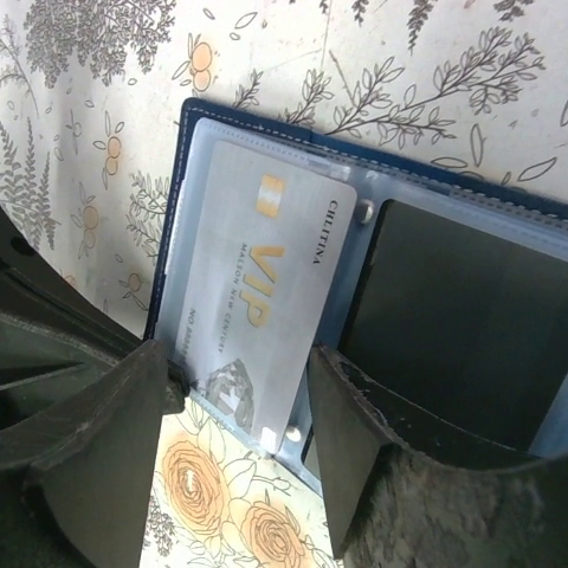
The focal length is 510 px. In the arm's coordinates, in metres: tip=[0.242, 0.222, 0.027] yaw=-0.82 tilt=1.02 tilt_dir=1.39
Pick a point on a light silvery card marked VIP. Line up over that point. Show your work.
Light silvery card marked VIP: pixel (277, 207)
Spot straight below the gripper: (264, 345)
Offset right in the image ≈ 0.006 m
Offset up in the image ≈ 0.042 m
Image right, in the arm's axes = (cos(yaw), sin(yaw)) = (cos(-0.82), sin(-0.82)) = (0.682, -0.731)
Image up, in the arm's axes = (-sin(yaw), cos(yaw)) = (0.731, 0.682)
Move = offset right × image right + offset up × image up = 0.006 × (0.682, -0.731) + 0.042 × (0.731, 0.682) = (0.035, 0.024) m
New position = tip + move = (0.242, 0.222) + (0.035, 0.024) = (0.277, 0.246) m
Distance to move = √(0.035² + 0.024²) = 0.042 m
Lined up before moving (within 0.02 m)? 0.042 ≥ 0.02, so no
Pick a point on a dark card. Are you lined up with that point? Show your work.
Dark card: pixel (472, 312)
Spot straight below the gripper: (264, 345)
Offset right in the image ≈ 0.061 m
Offset up in the image ≈ 0.017 m
Image right, in the arm's axes = (cos(yaw), sin(yaw)) = (cos(-0.82), sin(-0.82)) = (0.682, -0.731)
Image up, in the arm's axes = (-sin(yaw), cos(yaw)) = (0.731, 0.682)
Move = offset right × image right + offset up × image up = 0.061 × (0.682, -0.731) + 0.017 × (0.731, 0.682) = (0.054, -0.033) m
New position = tip + move = (0.242, 0.222) + (0.054, -0.033) = (0.296, 0.189) m
Distance to move = √(0.054² + (-0.033)²) = 0.063 m
Lined up (within 0.02 m)? 0.063 ≥ 0.02, so no
